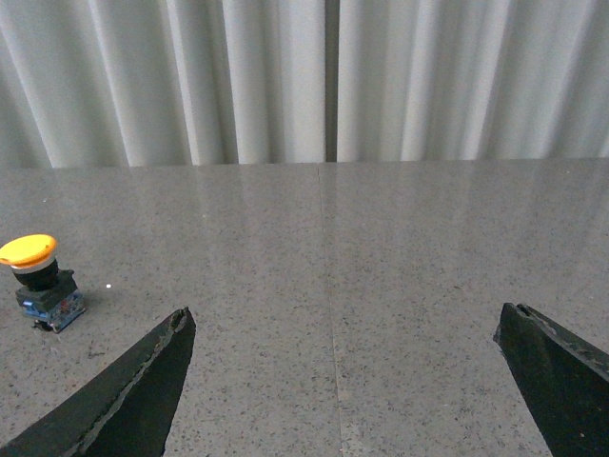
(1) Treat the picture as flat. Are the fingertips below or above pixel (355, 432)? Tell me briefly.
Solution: In the picture, the fingertips are above pixel (355, 432).
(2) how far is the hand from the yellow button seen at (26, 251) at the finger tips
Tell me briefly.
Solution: Looks like 303 mm.
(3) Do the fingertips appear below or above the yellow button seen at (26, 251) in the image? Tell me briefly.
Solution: In the image, the fingertips are below the yellow button seen at (26, 251).
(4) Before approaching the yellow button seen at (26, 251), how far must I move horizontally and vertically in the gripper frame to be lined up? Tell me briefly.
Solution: Move 230 mm left and 92 mm down.
